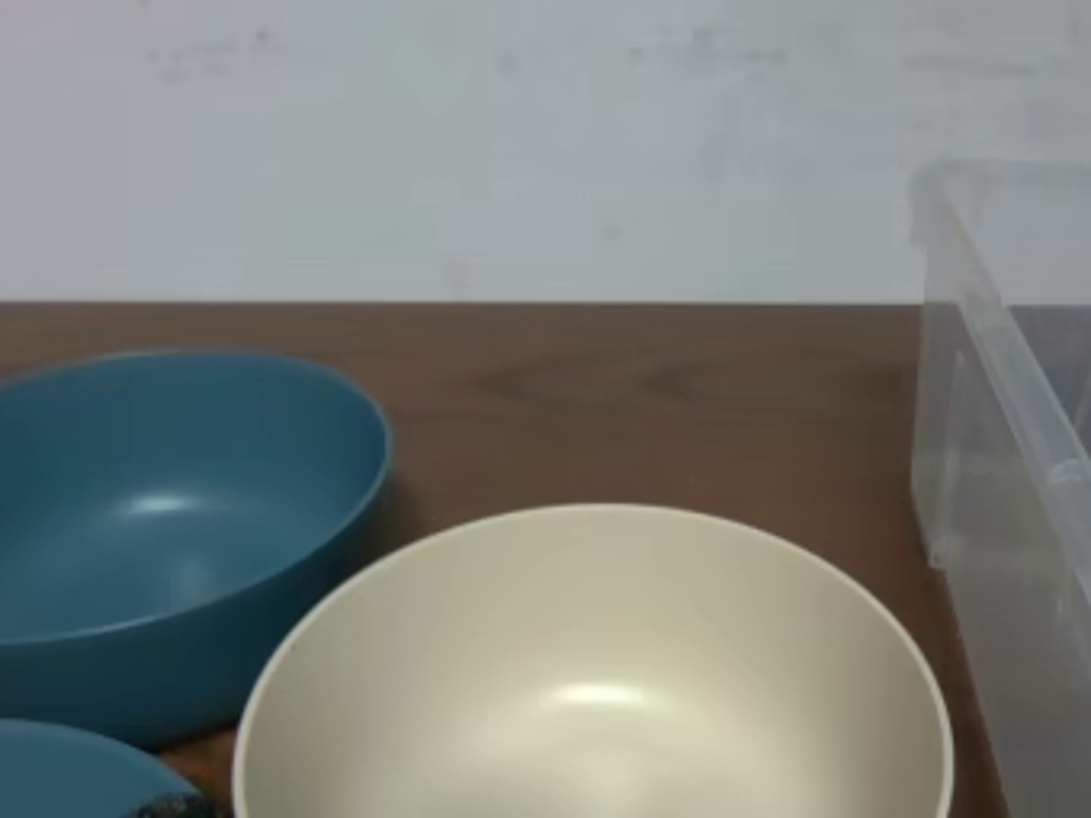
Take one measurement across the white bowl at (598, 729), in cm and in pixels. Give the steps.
Real size: about 16.1 cm
Opposite edges: (235, 777), (951, 777)
Apparent size = 951 - 235 = 716 px
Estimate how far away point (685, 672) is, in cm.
33.4
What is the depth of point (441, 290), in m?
0.608
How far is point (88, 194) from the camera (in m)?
0.560
